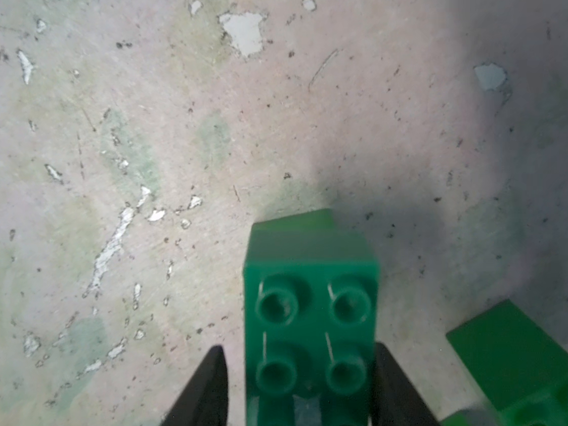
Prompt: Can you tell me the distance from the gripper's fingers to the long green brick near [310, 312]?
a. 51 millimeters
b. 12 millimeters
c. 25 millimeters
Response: c

